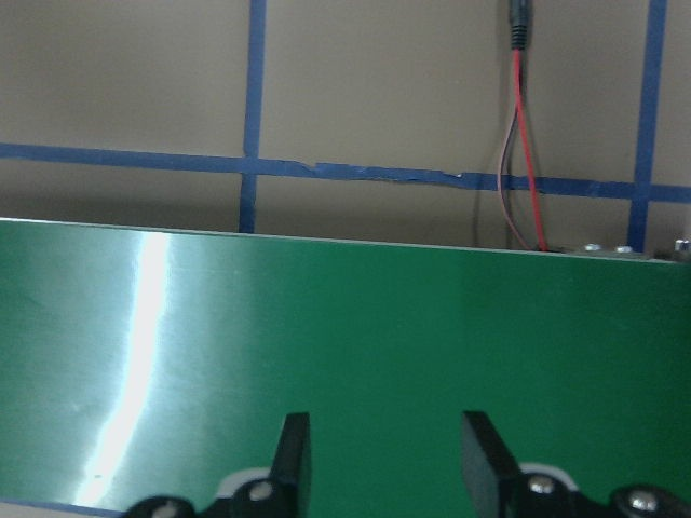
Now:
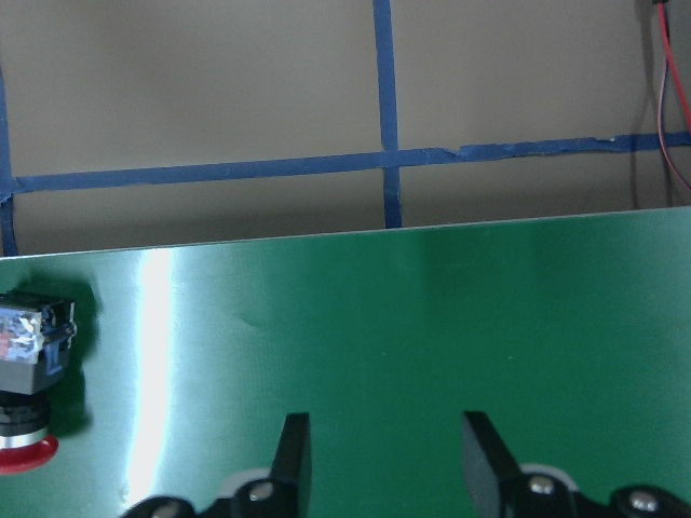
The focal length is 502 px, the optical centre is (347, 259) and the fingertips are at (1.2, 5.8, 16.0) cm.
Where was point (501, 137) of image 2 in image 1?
[355, 159]
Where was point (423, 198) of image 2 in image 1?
[277, 207]
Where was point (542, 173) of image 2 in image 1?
[390, 198]
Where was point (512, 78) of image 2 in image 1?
[372, 105]
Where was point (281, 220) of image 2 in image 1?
[142, 210]
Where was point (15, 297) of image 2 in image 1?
out of view
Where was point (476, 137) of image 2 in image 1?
[332, 156]
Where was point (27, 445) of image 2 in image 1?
out of view
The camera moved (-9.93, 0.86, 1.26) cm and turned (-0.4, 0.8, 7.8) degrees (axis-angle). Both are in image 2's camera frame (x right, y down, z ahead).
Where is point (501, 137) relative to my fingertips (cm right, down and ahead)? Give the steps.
Same point in image 1: (355, 159)
Lens distortion: small
Corrected for the turn = (355, 159) rotated by (0.4, -0.8, -7.8) degrees = (334, 156)
Parallax in x = 334 - 501 = -167 px
Pixels from centre = 334 - 347 = -13 px
Depth = (focal length * move right - pixels from centre * move ahead) / parallax = (502 * (-9.93) - (-13) * 1.26) / (-167) = (-4984.86 - (-16.38)) / (-167) = -4968.48 / (-167) = 29.8 cm
Right of the camera = (x - centre x) * depth / focal length = (501 - 347) * 29.8 / 502 = 9.1 cm
Down from the camera = (y - centre y) * depth / focal length = (137 - 259) * 29.8 / 502 = -7.2 cm
From the fingertips = (right, down, depth) - fingertips = (9.1, -7.2, 29.8) - (1.2, 5.8, 16.0) = (7.9, -13.0, 13.8) cm
Is that point where the fingertips would close? no
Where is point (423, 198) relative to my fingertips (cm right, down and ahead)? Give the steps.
Same point in image 1: (277, 207)
Lens distortion: small
Corrected for the turn = (277, 207) rotated by (0.4, -0.8, -7.8) degrees = (263, 214)
Parallax in x = 263 - 423 = -160 px
Pixels from centre = 263 - 347 = -84 px
Depth = (focal length * move right - pixels from centre * move ahead) / parallax = (502 * (-9.93) - (-84) * 1.26) / (-160) = (-4984.86 - (-105.84)) / (-160) = -4879.02 / (-160) = 30.5 cm
Right of the camera = (x - centre x) * depth / focal length = (423 - 347) * 30.5 / 502 = 4.6 cm
Down from the camera = (y - centre y) * depth / focal length = (198 - 259) * 30.5 / 502 = -3.7 cm
From the fingertips = (right, down, depth) - fingertips = (4.6, -3.7, 30.5) - (1.2, 5.8, 16.0) = (3.4, -9.5, 14.5) cm
Is that point where the fingertips would close? no
